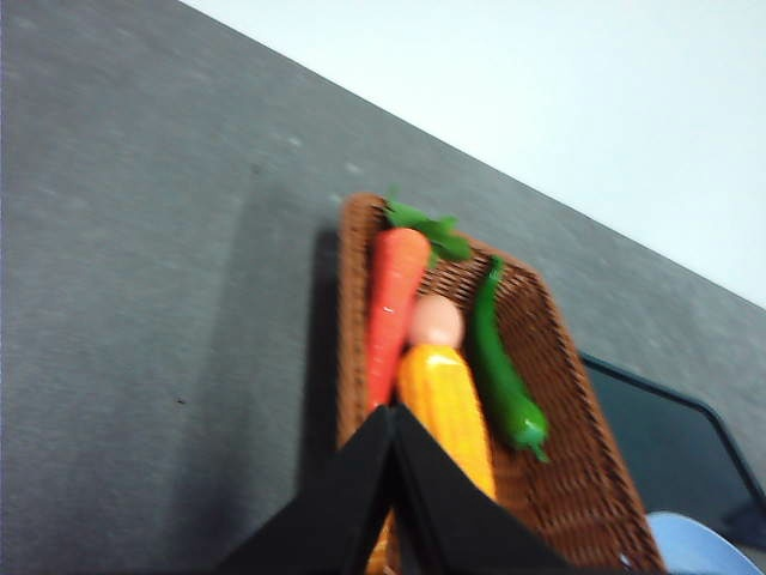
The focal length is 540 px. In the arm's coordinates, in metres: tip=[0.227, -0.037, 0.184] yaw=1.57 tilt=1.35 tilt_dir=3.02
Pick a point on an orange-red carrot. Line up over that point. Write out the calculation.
Orange-red carrot: at (394, 307)
Where the gripper would land: below the image
Offset right in the image: about 0.059 m
Offset up in the image: about 0.207 m
Image right, in the arm's axes = (cos(yaw), sin(yaw)) = (cos(1.57), sin(1.57)) = (0.001, 1.000)
Image up, in the arm's axes = (-sin(yaw), cos(yaw)) = (-1.000, 0.001)
Move = offset right * image right + offset up * image up = 0.059 * (0.001, 1.000) + 0.207 * (-1.000, 0.001) = (-0.207, 0.059) m
Target = tip + move = (0.227, -0.037) + (-0.207, 0.059) = (0.020, 0.022) m
Length of the move = sqrt((-0.207)^2 + 0.059^2) = 0.215 m
Lined up before the move (within 0.02 m)? 0.215 >= 0.02, so no
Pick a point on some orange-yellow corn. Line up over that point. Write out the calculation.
Orange-yellow corn: at (444, 409)
Where the gripper would land: below the image
Offset right in the image: about 0.091 m
Offset up in the image: about 0.131 m
Image right, in the arm's axes = (cos(yaw), sin(yaw)) = (cos(1.57), sin(1.57)) = (0.001, 1.000)
Image up, in the arm's axes = (-sin(yaw), cos(yaw)) = (-1.000, 0.001)
Move = offset right * image right + offset up * image up = 0.091 * (0.001, 1.000) + 0.131 * (-1.000, 0.001) = (-0.131, 0.091) m
Target = tip + move = (0.227, -0.037) + (-0.131, 0.091) = (0.096, 0.054) m
Length of the move = sqrt((-0.131)^2 + 0.091^2) = 0.160 m
Lined up before the move (within 0.02 m)? 0.160 >= 0.02, so no
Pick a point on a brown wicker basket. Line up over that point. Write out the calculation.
Brown wicker basket: at (564, 397)
Where the gripper would land: below the image
Offset right in the image: about 0.199 m
Offset up in the image: about 0.191 m
Image right, in the arm's axes = (cos(yaw), sin(yaw)) = (cos(1.57), sin(1.57)) = (0.001, 1.000)
Image up, in the arm's axes = (-sin(yaw), cos(yaw)) = (-1.000, 0.001)
Move = offset right * image right + offset up * image up = 0.199 * (0.001, 1.000) + 0.191 * (-1.000, 0.001) = (-0.191, 0.199) m
Target = tip + move = (0.227, -0.037) + (-0.191, 0.199) = (0.036, 0.162) m
Length of the move = sqrt((-0.191)^2 + 0.199^2) = 0.276 m
Lined up before the move (within 0.02 m)? 0.276 >= 0.02, so no
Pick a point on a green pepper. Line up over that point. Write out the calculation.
Green pepper: at (503, 376)
Where the gripper would land: below the image
Offset right in the image: about 0.156 m
Offset up in the image: about 0.201 m
Image right, in the arm's axes = (cos(yaw), sin(yaw)) = (cos(1.57), sin(1.57)) = (0.001, 1.000)
Image up, in the arm's axes = (-sin(yaw), cos(yaw)) = (-1.000, 0.001)
Move = offset right * image right + offset up * image up = 0.156 * (0.001, 1.000) + 0.201 * (-1.000, 0.001) = (-0.201, 0.156) m
Target = tip + move = (0.227, -0.037) + (-0.201, 0.156) = (0.026, 0.119) m
Length of the move = sqrt((-0.201)^2 + 0.156^2) = 0.254 m
Lined up before the move (within 0.02 m)? 0.254 >= 0.02, so no
